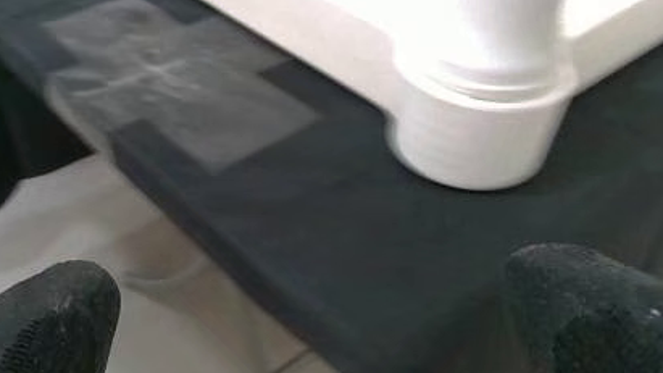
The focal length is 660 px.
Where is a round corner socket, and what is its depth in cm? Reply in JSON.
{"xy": [468, 144], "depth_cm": 22.1}
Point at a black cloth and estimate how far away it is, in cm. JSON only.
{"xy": [371, 259], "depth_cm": 20.6}
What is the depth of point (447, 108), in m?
0.218
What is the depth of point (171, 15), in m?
0.332
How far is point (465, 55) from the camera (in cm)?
21.3
